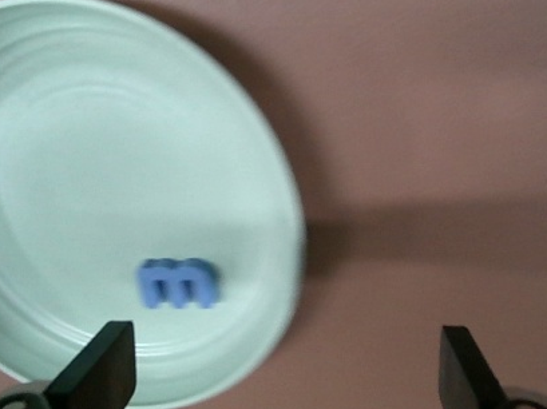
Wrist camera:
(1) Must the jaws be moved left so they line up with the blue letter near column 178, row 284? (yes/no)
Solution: yes
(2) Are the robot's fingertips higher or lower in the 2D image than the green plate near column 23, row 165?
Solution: In the 2D image, the robot's fingertips appear lower than the green plate near column 23, row 165.
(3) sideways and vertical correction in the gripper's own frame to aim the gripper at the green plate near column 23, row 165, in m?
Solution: It's 0.134 meters to the left and 0.050 meters up in the gripper's frame.
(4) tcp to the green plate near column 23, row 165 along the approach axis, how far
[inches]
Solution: 3.5 inches along the approach axis.
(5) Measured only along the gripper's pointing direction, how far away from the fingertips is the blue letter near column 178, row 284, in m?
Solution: The blue letter near column 178, row 284: 0.082 meters.
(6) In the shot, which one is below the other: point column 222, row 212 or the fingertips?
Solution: The fingertips appear below point column 222, row 212 in the shot.
